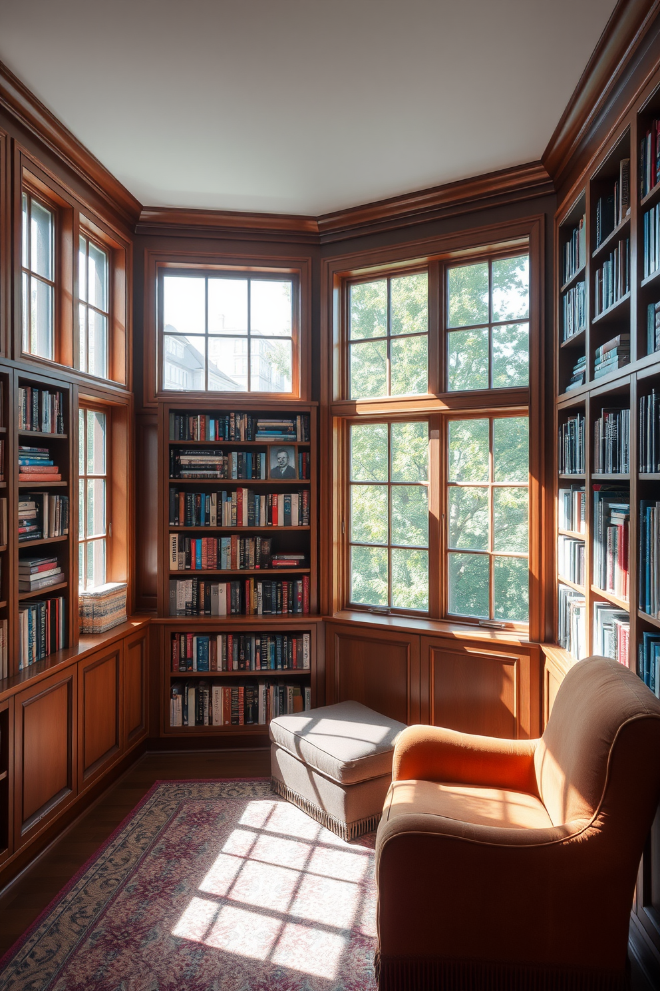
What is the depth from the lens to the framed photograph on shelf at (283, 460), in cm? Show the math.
Opposite edges: (282, 445), (282, 479)
Real span parallel to the image plane ≈ 21.5 cm
Span in pixels = 479 − 445 = 34 px
Focal length ≈ 620 px
Depth = focal length × real span / span in pixels = 620 × 21.5 / 34 = 392.1 cm
